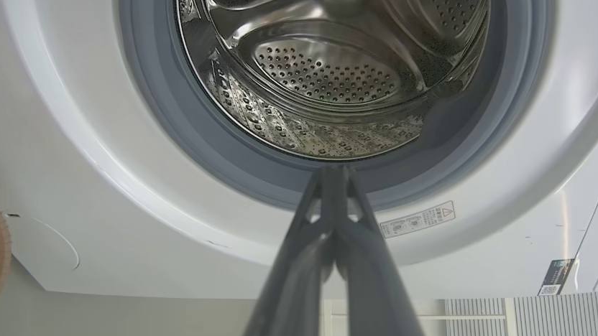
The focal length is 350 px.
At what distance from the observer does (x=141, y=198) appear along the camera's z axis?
1.306 ft

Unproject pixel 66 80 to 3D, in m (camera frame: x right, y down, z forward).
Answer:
(-0.210, -0.080, 0.339)

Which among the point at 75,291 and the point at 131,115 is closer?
the point at 131,115

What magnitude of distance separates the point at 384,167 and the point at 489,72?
0.498ft

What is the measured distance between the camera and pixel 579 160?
0.28m

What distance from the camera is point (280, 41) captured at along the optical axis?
27.61 inches

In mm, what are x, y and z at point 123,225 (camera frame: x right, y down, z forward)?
(-196, 64, 421)

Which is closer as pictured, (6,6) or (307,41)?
(6,6)

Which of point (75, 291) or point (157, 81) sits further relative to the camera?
point (75, 291)

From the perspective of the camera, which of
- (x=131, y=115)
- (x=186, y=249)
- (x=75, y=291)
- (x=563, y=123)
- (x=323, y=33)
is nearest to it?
(x=563, y=123)

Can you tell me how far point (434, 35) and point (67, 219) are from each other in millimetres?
628

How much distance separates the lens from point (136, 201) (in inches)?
15.55

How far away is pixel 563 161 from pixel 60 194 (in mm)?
510

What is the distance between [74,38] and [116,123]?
8.3cm

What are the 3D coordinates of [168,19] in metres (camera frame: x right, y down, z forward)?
(-0.124, -0.142, 0.345)

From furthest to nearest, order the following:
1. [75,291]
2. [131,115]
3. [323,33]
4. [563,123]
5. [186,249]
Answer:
[323,33]
[75,291]
[186,249]
[131,115]
[563,123]

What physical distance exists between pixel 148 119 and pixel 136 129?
2.0cm

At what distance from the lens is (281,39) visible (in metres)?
0.70

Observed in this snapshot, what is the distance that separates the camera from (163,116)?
1.149ft

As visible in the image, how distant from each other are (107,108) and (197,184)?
0.11 metres

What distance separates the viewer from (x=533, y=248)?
13.71 inches

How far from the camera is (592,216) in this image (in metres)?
0.32

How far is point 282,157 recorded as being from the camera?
1.399 ft
